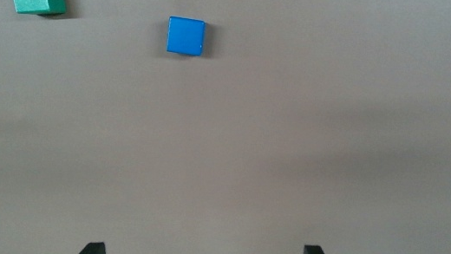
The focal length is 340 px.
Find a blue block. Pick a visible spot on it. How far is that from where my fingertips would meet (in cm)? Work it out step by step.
Where the fingertips would meet: pixel (208, 253), depth ≈ 16.4 cm
Blue block: pixel (186, 32), depth ≈ 47.6 cm
Ahead = object depth − fingertip depth = 47.6 − 16.4 = 31.2 cm
Right of the fingertips ≈ -5.1 cm
Down from the fingertips ≈ -20.0 cm
Straight-line distance = √(ahead² + right² + down²) = √(31.2² + (-5.1)² + (-20.0)²) = 37.4 cm
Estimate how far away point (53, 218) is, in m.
0.623
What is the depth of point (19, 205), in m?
0.615
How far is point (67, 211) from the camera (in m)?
0.619
